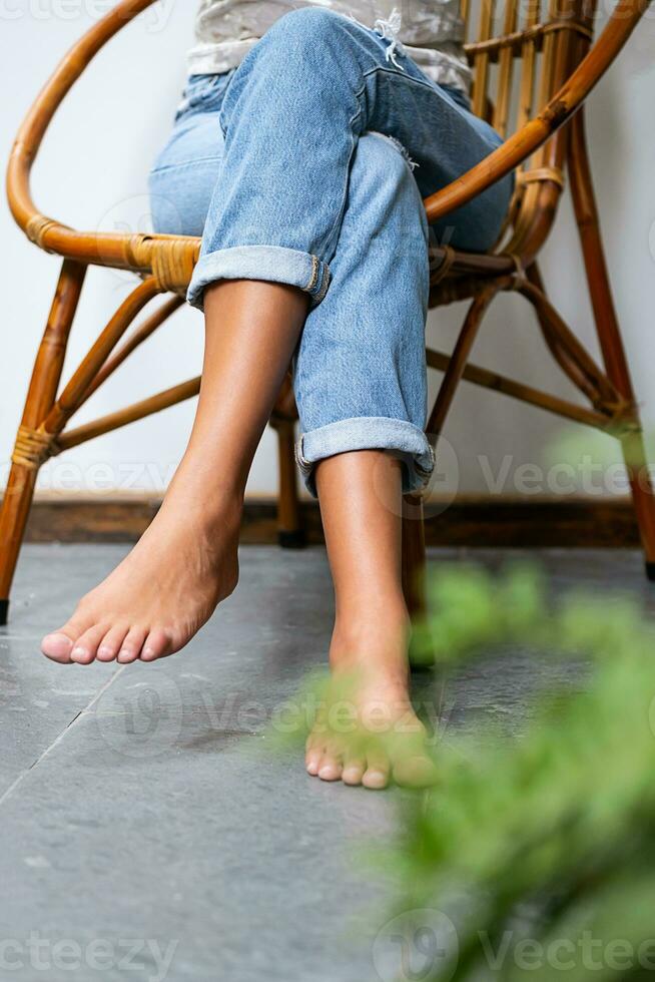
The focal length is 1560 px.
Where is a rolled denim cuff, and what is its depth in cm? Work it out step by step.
Position in the image: (260, 270)
Opposite edges: (193, 271), (329, 270)
Span in the image = √((329 − 193)² + (271 − 270)²) = 136 px
Actual span ≈ 12.9 cm
Distance from the camera = focal length × actual span / span in the image = 1560 × 12.9 / 136 = 148.0 cm
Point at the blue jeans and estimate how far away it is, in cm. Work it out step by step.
Position in the image: (331, 216)
Opposite edges: (286, 16), (407, 489)
Span in the image = √((407 − 286)² + (489 − 16)²) = 488 px
Actual span ≈ 48.1 cm
Distance from the camera = focal length × actual span / span in the image = 1560 × 48.1 / 488 = 153.8 cm
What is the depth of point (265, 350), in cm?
149.1
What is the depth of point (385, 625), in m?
1.432
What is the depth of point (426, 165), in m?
1.771
